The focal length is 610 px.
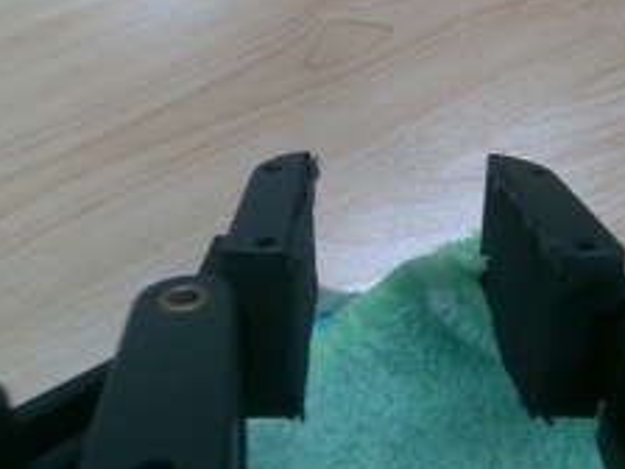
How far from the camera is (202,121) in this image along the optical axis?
17.2cm

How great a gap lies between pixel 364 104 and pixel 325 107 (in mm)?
12

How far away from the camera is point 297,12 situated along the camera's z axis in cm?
18.8

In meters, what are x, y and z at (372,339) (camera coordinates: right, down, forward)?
(0.014, 0.024, 0.139)

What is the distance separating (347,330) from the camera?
0.139 m

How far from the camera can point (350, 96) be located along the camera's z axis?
17.6 centimetres

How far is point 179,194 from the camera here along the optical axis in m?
0.163

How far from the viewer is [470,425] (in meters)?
0.134

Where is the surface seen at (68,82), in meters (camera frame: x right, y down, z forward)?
(-0.069, -0.043, 0.175)

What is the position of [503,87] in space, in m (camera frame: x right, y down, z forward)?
(0.058, -0.045, 0.179)

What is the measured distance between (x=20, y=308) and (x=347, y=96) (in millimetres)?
102

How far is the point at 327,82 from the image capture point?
0.178 meters

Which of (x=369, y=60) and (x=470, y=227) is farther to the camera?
(x=369, y=60)

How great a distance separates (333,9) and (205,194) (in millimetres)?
74

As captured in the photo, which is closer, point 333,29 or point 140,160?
point 140,160

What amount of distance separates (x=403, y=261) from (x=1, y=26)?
0.136 metres

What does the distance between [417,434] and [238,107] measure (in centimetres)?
10.0

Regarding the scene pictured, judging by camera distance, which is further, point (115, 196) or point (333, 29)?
point (333, 29)

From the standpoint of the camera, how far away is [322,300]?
0.480 feet

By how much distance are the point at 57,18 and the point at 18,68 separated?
0.067ft

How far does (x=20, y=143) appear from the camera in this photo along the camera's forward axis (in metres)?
0.167
